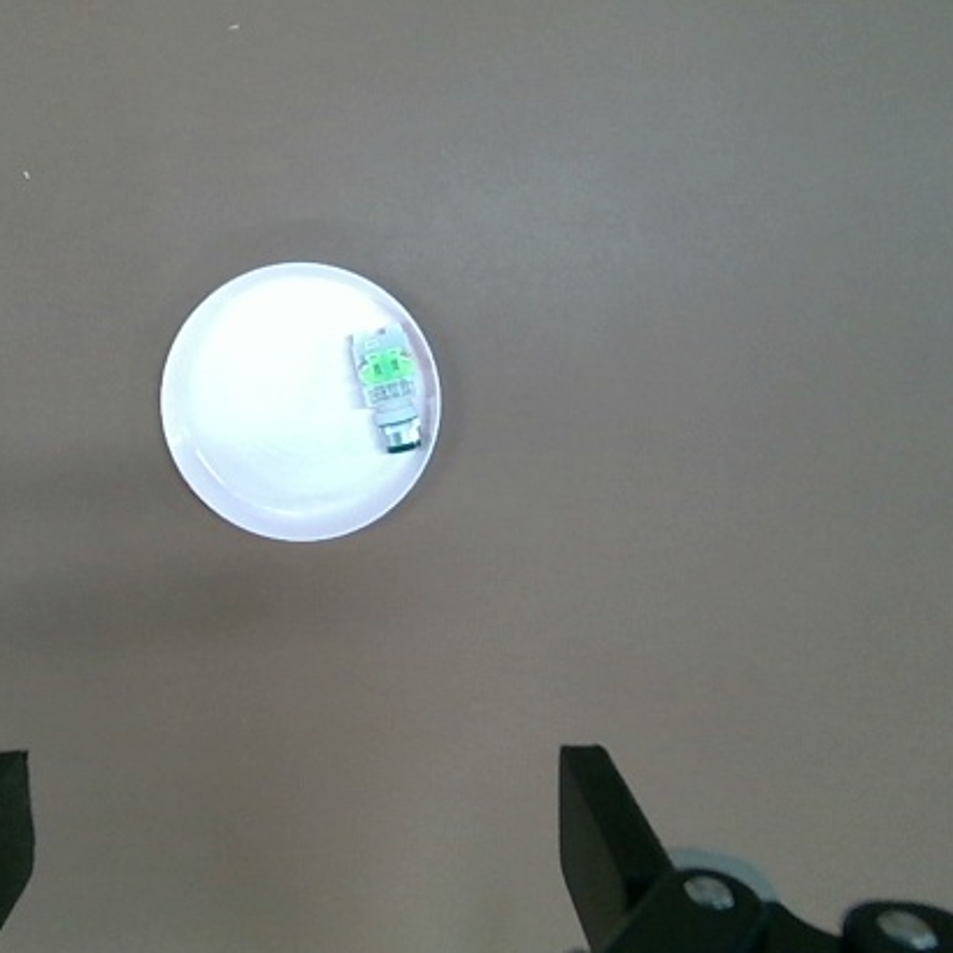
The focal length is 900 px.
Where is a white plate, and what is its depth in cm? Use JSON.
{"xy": [268, 424], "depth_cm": 60.9}
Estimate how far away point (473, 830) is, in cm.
64.8
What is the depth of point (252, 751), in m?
0.641
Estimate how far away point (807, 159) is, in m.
0.589
